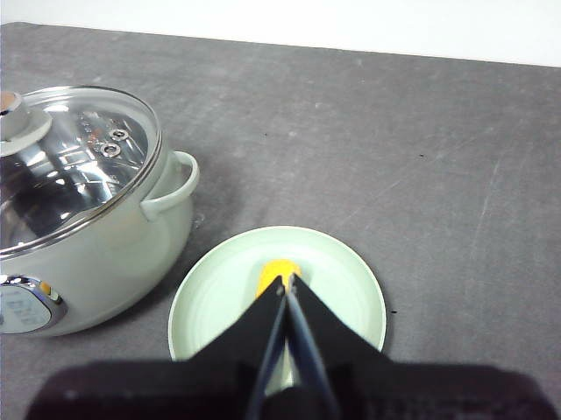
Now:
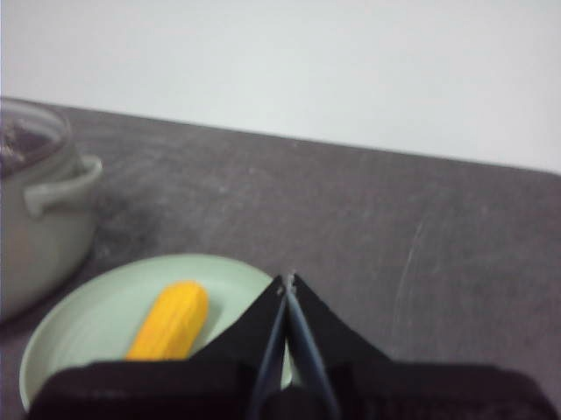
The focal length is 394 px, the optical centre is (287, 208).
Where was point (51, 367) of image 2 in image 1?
[188, 336]
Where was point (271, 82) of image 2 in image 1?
out of view
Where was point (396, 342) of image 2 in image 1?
[468, 305]
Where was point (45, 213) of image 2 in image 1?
[159, 215]
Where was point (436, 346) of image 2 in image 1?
[505, 308]
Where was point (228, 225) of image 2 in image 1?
[303, 179]
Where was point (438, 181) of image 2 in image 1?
[520, 103]
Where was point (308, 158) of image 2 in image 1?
[375, 81]
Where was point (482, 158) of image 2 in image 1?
out of view
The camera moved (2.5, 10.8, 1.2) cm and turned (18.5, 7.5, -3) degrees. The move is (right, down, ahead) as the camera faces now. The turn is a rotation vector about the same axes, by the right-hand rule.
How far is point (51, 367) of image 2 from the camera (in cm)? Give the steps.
In image 1: (188, 336)
Lens distortion: small
Corrected for the turn = (188, 336) rotated by (-18.5, -7.5, 3) degrees = (94, 502)
Disparity in y = 502 - 367 = 135 px
Pixels from centre = 502 - 208 = 294 px
Depth = (focal length * move down - pixels from centre * move ahead) / disparity = (394 * 10.8 - 294 * 1.2) / 135 = (4255.2 - 352.8) / 135 = 3902.4 / 135 = 28.9 cm
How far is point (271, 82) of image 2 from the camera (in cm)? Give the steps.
In image 1: out of view, so can't triangulate
Depth by eye: about 77.7 cm
